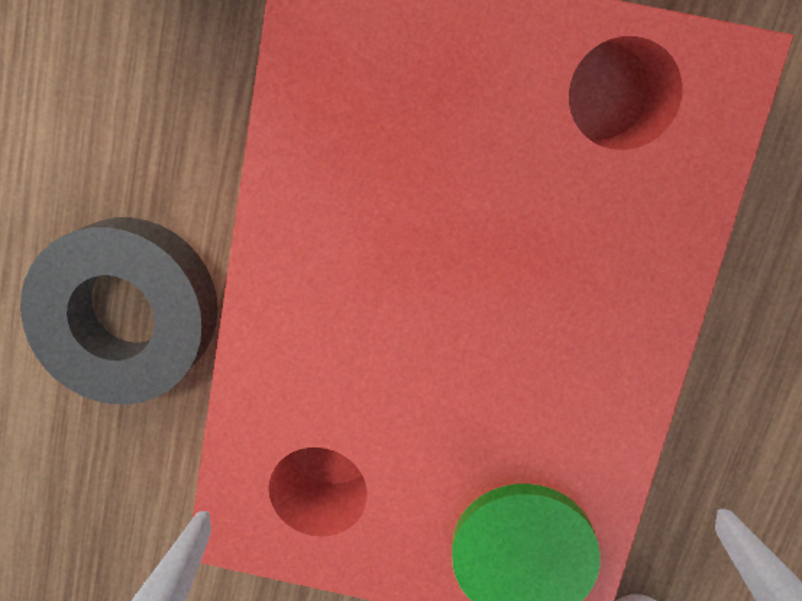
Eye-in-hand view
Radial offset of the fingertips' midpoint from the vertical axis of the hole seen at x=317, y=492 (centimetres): 7 centimetres
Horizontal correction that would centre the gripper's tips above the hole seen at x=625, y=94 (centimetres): 10 centimetres
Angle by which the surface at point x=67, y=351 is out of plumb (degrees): 90 deg
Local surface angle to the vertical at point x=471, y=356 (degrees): 90 deg
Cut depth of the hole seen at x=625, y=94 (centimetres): 4 centimetres
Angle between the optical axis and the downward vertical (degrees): 17 deg
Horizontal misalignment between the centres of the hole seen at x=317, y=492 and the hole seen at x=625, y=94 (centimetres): 16 centimetres
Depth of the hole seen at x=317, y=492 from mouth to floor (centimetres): 3 centimetres
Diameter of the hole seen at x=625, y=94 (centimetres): 3 centimetres
